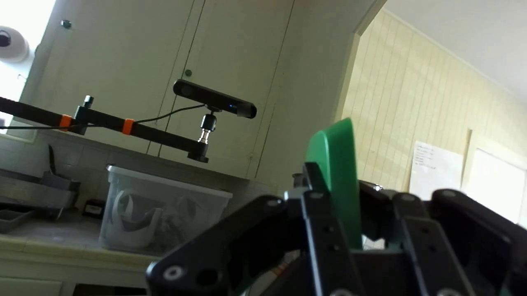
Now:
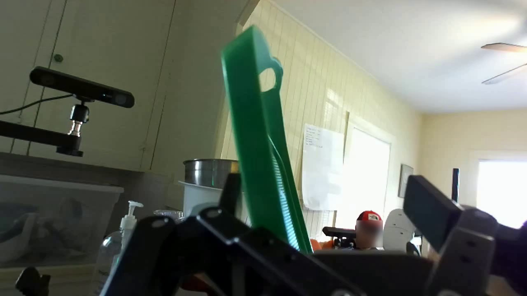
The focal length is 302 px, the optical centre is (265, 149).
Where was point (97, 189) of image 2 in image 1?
[210, 193]
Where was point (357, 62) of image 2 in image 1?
[486, 72]
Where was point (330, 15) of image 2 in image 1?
[455, 20]
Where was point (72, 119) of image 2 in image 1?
[202, 127]
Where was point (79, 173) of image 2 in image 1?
[195, 175]
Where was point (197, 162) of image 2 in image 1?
hidden
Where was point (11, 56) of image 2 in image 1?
[153, 72]
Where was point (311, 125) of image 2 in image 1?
[423, 143]
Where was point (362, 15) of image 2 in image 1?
[499, 17]
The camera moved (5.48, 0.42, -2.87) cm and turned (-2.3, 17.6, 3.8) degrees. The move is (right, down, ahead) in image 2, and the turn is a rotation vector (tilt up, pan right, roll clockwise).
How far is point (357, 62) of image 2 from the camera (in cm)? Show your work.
Same point in image 1: (486, 72)
Lens distortion: small
With the camera's turn undone = (486, 72) rotated by (2.3, -17.6, -3.8) degrees = (363, 62)
Disparity in x = 363 - 357 = 6 px, too small to triangulate
Depth by eye ~ 327.3 cm
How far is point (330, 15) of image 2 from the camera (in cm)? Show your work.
Same point in image 1: (455, 20)
Lens distortion: small
With the camera's turn undone = (455, 20) rotated by (2.3, -17.6, -3.8) degrees = (338, 14)
Disparity in x = 338 - 330 = 8 px, too small to triangulate
Depth by eye ~ 253.1 cm
